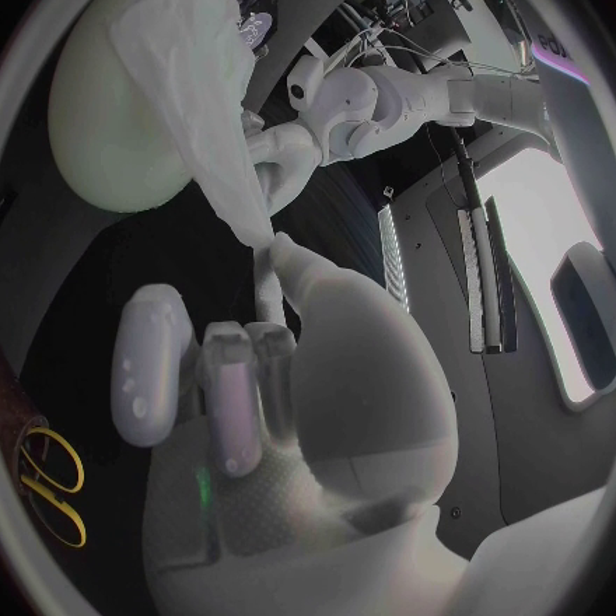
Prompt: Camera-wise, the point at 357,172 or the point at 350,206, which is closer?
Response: I'd say the point at 350,206.

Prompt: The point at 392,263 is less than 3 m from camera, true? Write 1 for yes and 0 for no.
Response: 1

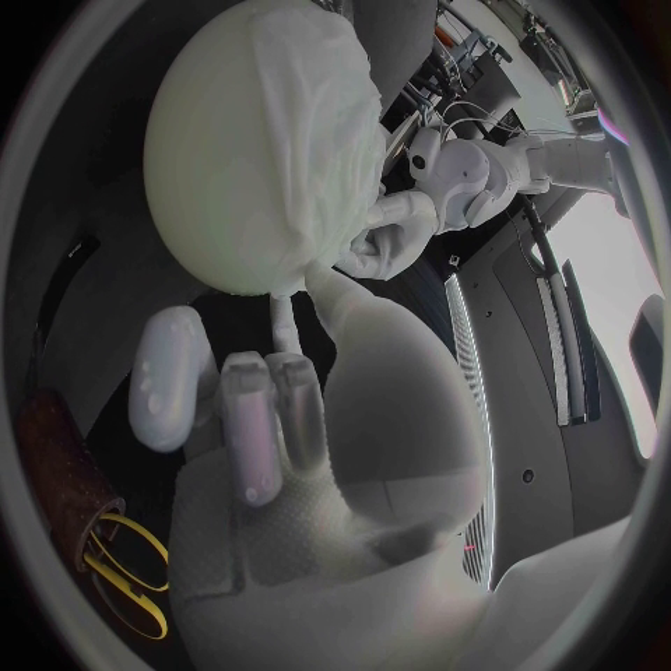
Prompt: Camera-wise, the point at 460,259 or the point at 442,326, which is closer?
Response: I'd say the point at 442,326.

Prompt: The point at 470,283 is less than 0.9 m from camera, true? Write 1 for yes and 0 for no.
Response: 0

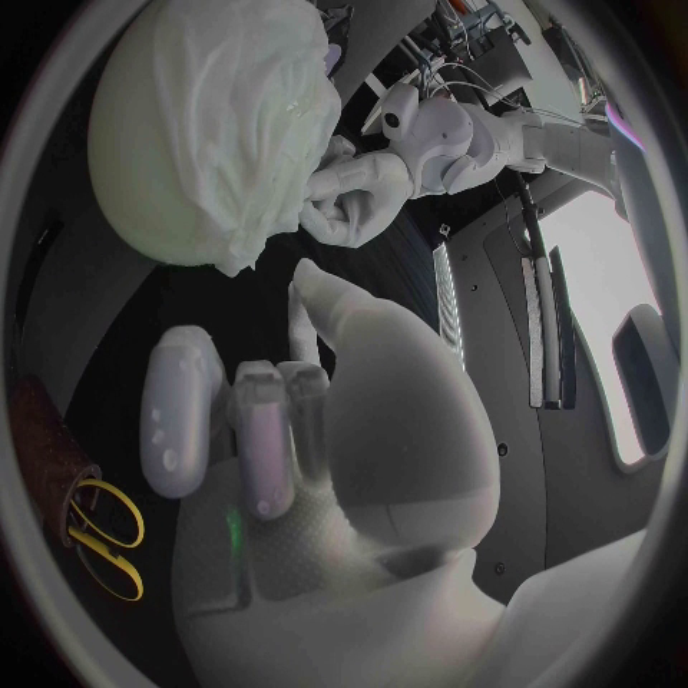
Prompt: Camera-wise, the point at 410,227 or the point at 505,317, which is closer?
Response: I'd say the point at 505,317.

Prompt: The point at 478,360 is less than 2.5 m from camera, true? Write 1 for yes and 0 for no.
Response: 1

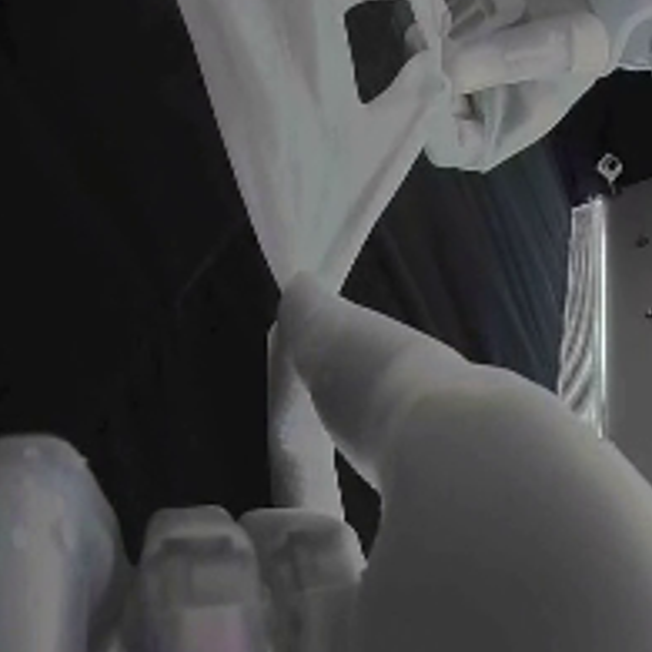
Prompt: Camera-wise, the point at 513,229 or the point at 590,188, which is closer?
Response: I'd say the point at 513,229.

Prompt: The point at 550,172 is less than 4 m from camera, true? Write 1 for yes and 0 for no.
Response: 1

